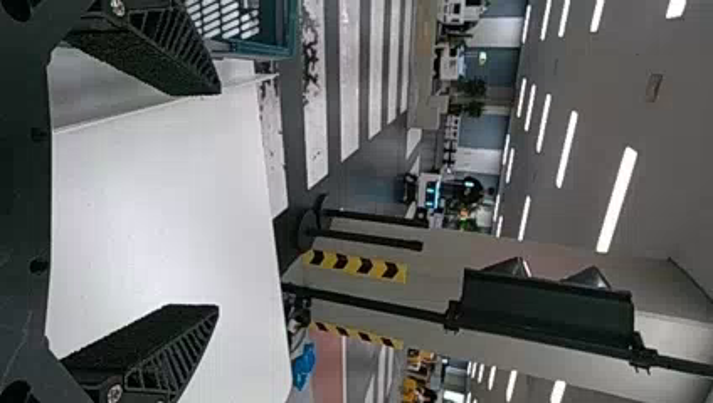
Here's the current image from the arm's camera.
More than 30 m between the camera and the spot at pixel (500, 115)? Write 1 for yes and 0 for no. 0
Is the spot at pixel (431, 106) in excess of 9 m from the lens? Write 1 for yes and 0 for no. 0
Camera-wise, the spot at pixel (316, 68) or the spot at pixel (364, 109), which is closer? the spot at pixel (316, 68)
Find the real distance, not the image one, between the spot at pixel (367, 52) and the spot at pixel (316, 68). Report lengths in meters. roughly 1.33 m
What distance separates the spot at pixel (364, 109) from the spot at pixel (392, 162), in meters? roughly 1.90 m
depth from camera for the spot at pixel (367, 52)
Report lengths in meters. roughly 3.77 m
